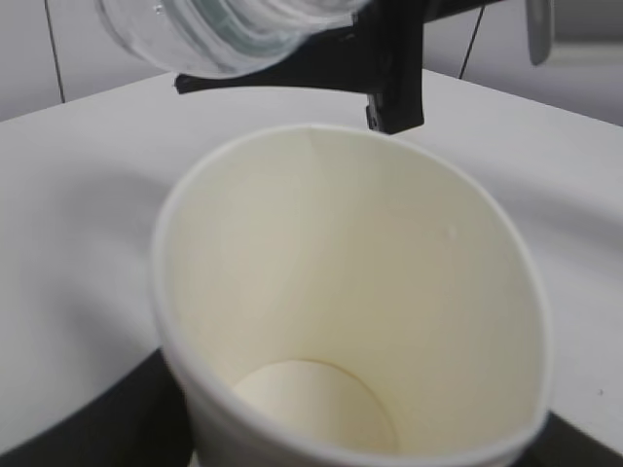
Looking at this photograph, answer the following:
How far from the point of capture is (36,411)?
18.2cm

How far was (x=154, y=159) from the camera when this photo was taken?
0.35m

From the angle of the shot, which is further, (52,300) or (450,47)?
(450,47)

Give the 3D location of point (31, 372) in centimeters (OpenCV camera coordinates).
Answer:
(-11.3, 6.3, 19.5)

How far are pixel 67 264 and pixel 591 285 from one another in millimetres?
300

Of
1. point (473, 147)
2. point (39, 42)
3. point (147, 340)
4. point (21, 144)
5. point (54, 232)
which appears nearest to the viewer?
point (147, 340)

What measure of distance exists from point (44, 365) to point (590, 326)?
0.881ft

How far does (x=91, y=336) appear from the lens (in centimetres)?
21.4

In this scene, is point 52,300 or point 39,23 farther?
point 39,23

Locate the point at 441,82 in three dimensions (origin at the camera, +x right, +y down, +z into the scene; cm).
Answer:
(16.4, -17.2, 60.9)

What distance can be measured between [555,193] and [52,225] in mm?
365

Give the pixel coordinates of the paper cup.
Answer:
(389,293)

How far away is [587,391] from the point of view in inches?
8.85

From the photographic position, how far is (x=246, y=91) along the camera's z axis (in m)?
0.49

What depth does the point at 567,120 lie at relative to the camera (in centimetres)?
54.5

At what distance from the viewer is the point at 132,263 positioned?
0.26 m

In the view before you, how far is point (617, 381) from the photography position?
9.12 inches
